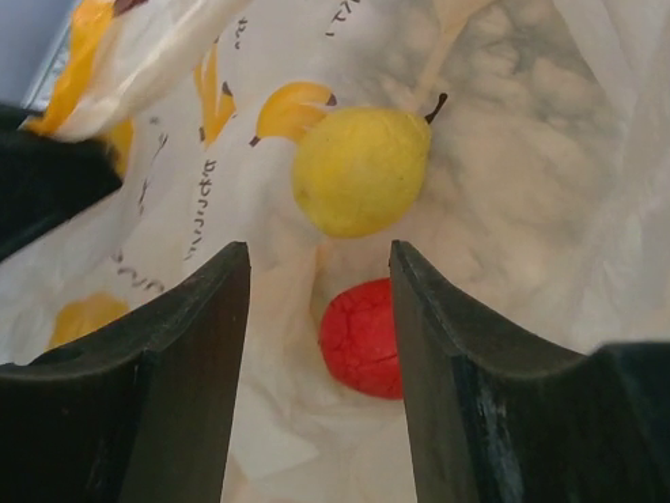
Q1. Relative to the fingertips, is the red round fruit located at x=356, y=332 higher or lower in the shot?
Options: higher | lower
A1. lower

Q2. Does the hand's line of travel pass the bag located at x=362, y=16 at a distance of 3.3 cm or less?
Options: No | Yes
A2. No

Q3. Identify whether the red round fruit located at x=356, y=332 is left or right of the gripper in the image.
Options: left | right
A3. right

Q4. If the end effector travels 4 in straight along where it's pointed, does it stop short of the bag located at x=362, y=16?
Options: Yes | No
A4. Yes

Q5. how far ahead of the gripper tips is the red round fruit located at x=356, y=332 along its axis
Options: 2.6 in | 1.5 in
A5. 1.5 in

